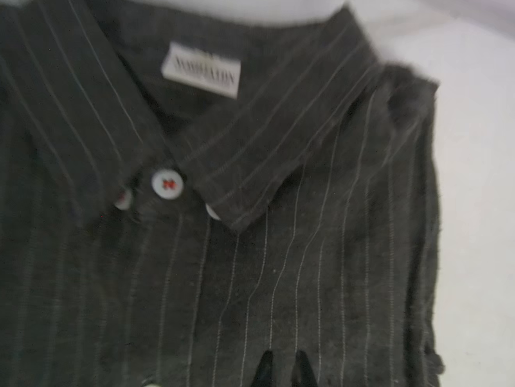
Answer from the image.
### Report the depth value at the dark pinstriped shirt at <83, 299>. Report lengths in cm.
11.1 centimeters.

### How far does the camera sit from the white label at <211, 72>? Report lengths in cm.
12.4 centimeters.

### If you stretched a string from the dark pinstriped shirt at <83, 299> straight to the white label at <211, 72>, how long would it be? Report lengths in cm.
10.9 centimeters.

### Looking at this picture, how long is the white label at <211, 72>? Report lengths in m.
0.034 meters.

